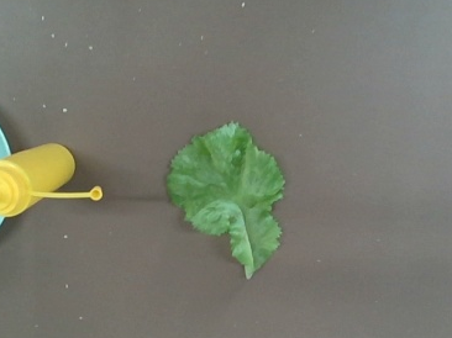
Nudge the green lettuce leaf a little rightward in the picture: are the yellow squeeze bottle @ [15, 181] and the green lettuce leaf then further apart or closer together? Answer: further apart
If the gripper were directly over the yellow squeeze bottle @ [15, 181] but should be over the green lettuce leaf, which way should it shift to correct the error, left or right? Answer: right
